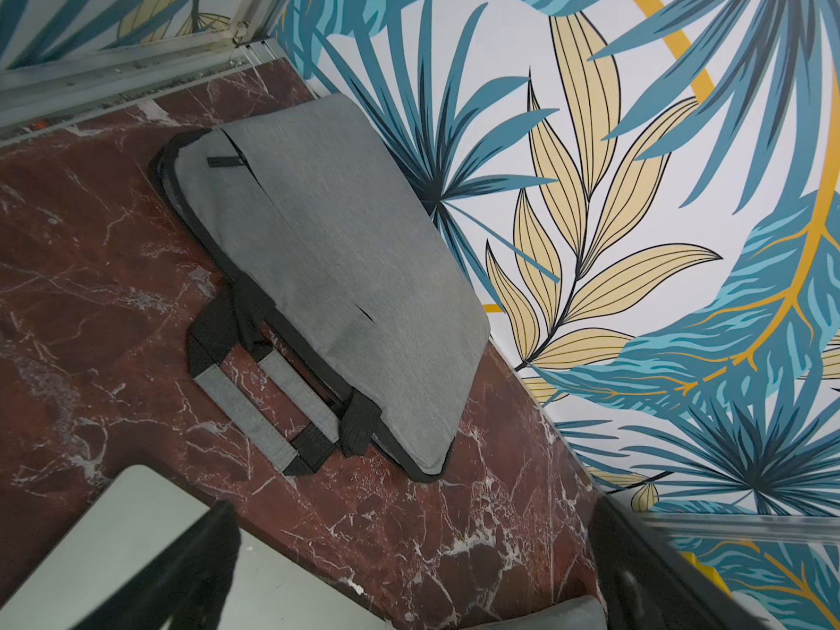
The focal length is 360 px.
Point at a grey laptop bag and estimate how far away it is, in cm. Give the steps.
Position in the image: (289, 193)
Endpoints: (279, 111), (365, 450)
Size in the image = √((365 - 279)² + (450 - 111)²) = 350 px
True size ≈ 34.1 cm
Depth = focal length × true size / size in the image = 360 × 34.1 / 350 = 35.1 cm
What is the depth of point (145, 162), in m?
0.304
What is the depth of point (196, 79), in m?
0.367
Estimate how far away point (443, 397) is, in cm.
45.1
